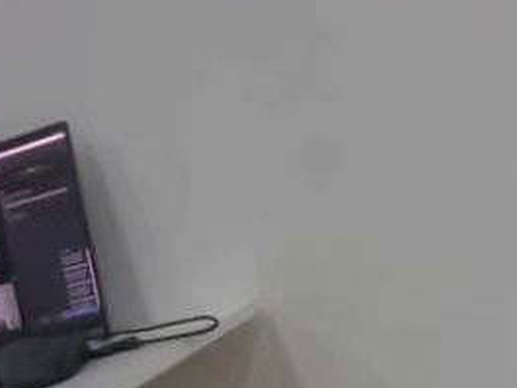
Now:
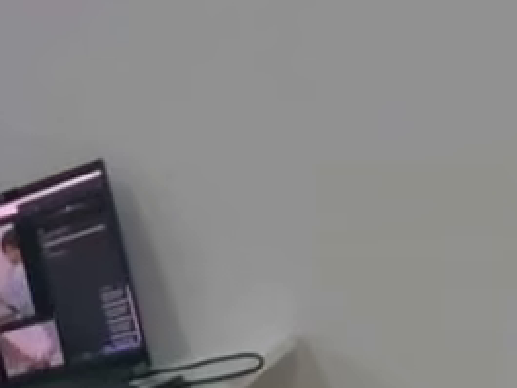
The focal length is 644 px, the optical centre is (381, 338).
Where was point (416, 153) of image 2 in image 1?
[380, 123]
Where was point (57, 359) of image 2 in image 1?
[15, 323]
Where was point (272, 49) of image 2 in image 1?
[239, 15]
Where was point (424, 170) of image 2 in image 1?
[387, 141]
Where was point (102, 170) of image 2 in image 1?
[65, 132]
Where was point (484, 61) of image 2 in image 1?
[449, 34]
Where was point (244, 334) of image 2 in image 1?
[204, 302]
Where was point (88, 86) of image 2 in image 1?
[54, 47]
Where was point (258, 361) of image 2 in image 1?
[212, 322]
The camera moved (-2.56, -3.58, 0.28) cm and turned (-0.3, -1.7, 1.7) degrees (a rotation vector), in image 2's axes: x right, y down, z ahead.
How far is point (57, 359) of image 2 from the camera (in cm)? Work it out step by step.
Same point in image 1: (15, 323)
Lens distortion: small
Corrected for the turn = (15, 323) rotated by (0.3, 1.7, -1.7) degrees = (40, 330)
Parallax in y = 330 - 359 = -29 px
Pixels from centre = 330 - 338 = -8 px
Depth = (focal length * move down - pixels from centre * move ahead) / parallax = (644 * (-3.58) - (-8) * 0.28) / (-29) = (-2305.52 - (-2.24)) / (-29) = -2303.28 / (-29) = 79.4 cm
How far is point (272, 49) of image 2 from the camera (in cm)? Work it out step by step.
Same point in image 1: (239, 15)
Lens distortion: small
Corrected for the turn = (239, 15) rotated by (0.3, 1.7, -1.7) degrees = (249, 17)
Parallax in y = 17 - 49 = -32 px
Pixels from centre = 17 - 338 = -321 px
Depth = (focal length * move down - pixels from centre * move ahead) / parallax = (644 * (-3.58) - (-321) * 0.28) / (-32) = (-2305.52 - (-89.88)) / (-32) = -2215.64 / (-32) = 69.2 cm
